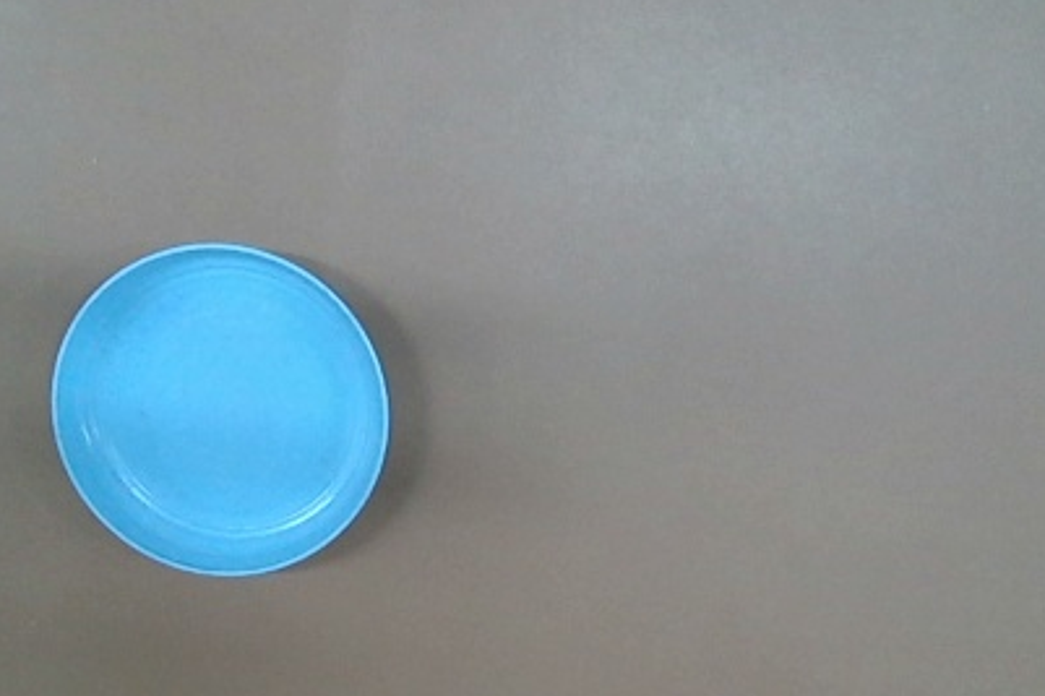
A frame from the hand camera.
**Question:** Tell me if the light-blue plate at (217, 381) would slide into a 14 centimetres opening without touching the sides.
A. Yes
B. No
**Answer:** B

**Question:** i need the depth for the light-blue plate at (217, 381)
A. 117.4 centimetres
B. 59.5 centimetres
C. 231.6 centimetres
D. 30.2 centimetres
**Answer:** B

